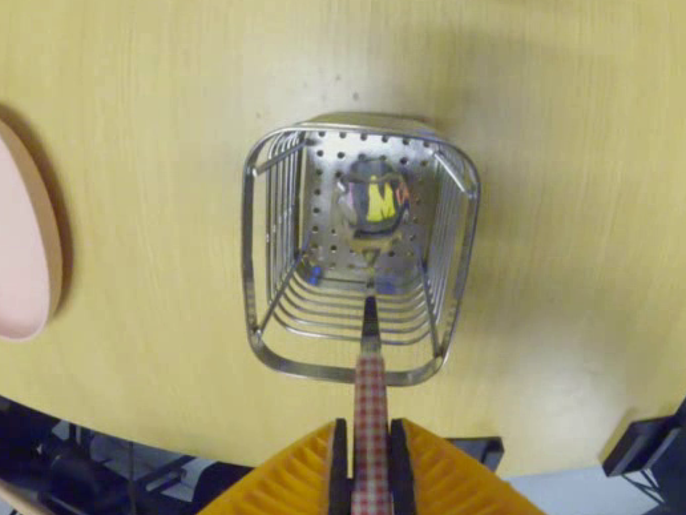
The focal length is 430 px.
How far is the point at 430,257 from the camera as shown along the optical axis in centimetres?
24.1

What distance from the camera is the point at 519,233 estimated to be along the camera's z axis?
0.756ft

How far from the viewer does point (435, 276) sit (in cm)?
24.2

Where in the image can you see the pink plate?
(19, 222)

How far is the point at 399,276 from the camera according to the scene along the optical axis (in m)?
0.25

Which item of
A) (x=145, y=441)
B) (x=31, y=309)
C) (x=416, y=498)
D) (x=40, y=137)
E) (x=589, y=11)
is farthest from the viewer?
(x=145, y=441)

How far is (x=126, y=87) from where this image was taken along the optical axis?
21.8 centimetres

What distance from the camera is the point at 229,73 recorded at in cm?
21.1

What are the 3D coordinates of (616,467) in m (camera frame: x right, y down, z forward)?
(0.249, 0.232, 0.293)

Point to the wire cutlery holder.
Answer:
(358, 249)

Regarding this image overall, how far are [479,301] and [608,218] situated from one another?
0.10 metres

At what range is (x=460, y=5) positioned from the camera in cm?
18.2

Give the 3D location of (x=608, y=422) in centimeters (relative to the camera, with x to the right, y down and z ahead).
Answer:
(22.1, 16.5, 28.8)

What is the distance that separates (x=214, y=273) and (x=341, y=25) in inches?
7.22

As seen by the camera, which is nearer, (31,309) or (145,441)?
(31,309)

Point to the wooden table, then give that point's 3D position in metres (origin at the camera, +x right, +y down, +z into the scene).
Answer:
(585, 156), at (0.136, -0.065, 0.207)

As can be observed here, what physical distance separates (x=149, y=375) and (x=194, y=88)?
0.819 ft

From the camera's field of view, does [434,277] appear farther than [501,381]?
No

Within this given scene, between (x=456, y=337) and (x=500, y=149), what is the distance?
0.442ft

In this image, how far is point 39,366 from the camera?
333mm
